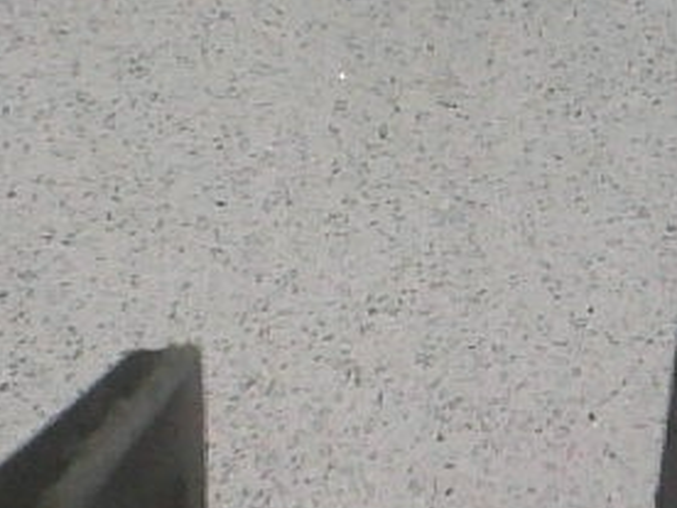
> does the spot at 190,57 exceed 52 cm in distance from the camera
nope
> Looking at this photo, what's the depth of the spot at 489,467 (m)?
0.321 m
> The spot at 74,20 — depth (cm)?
41.7 cm
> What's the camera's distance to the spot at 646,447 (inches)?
12.6 in
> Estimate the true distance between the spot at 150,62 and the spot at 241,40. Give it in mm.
31 mm
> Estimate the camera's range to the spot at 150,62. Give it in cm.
40.4 cm
